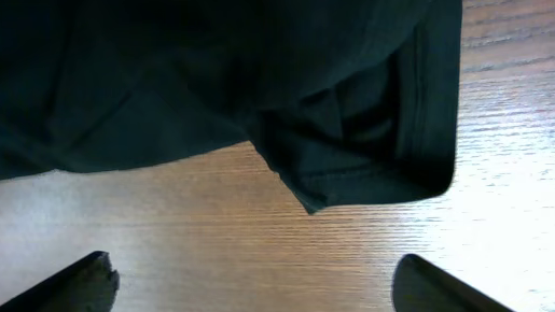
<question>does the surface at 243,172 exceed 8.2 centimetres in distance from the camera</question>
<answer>yes</answer>
